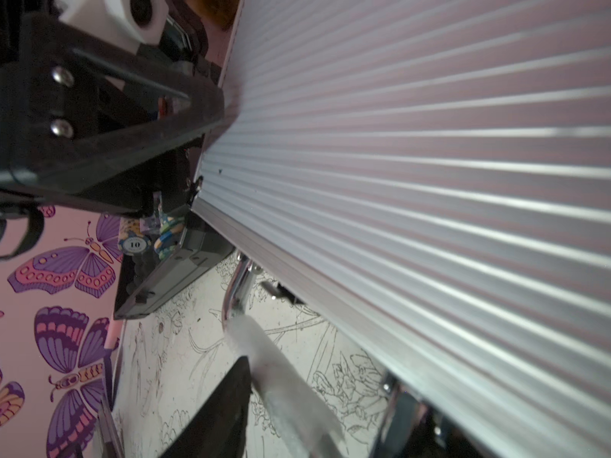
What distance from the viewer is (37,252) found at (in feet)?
2.023

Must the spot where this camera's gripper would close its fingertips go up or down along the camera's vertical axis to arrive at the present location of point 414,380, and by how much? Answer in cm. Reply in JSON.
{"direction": "up", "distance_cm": 2.0}

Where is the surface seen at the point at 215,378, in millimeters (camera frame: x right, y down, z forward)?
(-78, 121, 230)

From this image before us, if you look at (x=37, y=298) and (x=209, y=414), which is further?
(x=37, y=298)

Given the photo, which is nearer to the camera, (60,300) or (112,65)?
(112,65)

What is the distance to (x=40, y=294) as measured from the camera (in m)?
0.613

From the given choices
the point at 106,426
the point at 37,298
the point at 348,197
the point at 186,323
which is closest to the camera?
the point at 348,197

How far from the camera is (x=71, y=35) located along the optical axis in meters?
0.113

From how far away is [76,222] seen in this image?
0.668m

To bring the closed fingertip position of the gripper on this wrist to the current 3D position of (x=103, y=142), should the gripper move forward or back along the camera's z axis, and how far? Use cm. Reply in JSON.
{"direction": "forward", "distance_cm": 1.7}

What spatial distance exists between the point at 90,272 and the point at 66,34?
0.731 metres

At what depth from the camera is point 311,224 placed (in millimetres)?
76

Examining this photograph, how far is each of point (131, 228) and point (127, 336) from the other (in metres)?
0.291

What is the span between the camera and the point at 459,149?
50mm

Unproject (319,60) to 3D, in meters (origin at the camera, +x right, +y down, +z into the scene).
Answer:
(0.005, -0.051, 0.082)

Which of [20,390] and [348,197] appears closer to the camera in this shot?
[348,197]

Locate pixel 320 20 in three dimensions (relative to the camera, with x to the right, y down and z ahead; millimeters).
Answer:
(5, -66, 86)

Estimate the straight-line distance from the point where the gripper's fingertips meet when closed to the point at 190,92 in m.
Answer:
0.125

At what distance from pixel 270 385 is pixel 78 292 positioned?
0.788 meters

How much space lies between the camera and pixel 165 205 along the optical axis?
0.190m

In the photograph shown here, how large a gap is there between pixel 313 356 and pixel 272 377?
64mm

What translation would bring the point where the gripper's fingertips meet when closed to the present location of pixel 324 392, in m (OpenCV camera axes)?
(0.005, 0.031, 0.040)

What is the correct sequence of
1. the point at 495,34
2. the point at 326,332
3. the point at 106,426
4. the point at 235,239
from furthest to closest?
the point at 106,426, the point at 326,332, the point at 235,239, the point at 495,34

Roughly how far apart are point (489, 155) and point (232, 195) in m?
0.099

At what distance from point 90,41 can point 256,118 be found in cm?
7.9

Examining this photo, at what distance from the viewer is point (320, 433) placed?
76 mm

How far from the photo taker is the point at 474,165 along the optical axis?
0.157 feet
